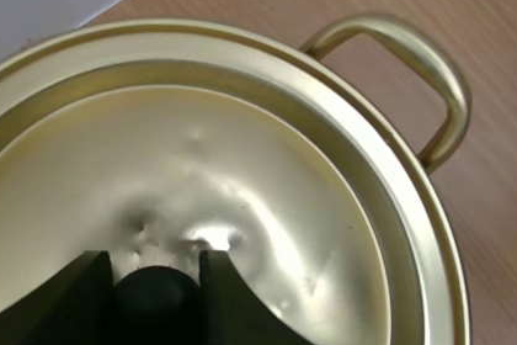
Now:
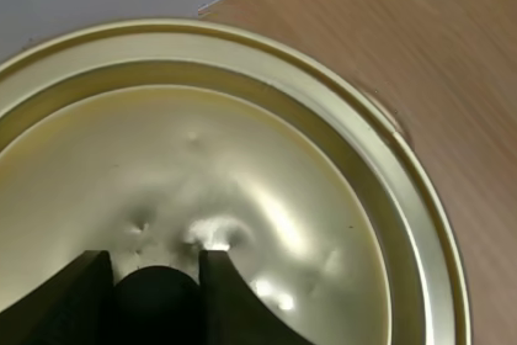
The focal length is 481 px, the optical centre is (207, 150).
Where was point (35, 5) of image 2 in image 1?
out of view
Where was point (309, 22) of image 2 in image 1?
out of view
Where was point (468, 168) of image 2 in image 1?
out of view
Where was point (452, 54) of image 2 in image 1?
out of view
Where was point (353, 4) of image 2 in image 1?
out of view
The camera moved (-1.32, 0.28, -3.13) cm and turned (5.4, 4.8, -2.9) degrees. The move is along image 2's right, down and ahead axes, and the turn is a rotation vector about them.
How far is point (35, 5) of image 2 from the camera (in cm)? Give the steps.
Match in image 1: out of view, so can't triangulate
Depth ≈ 26.9 cm
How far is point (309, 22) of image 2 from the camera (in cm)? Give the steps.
Match in image 1: out of view, so can't triangulate
Depth ≈ 28.5 cm
